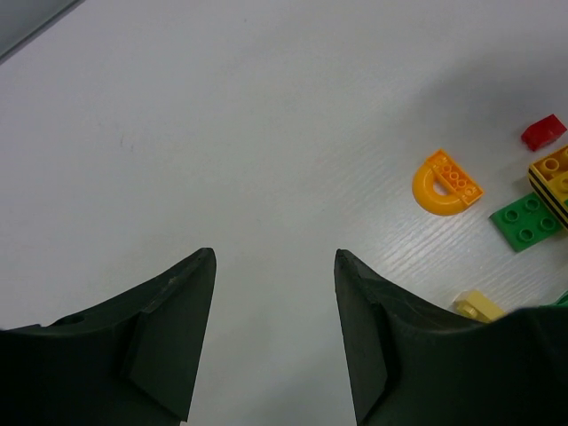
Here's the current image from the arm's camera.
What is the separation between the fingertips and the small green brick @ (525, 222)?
0.198 meters
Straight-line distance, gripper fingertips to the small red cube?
0.231 meters
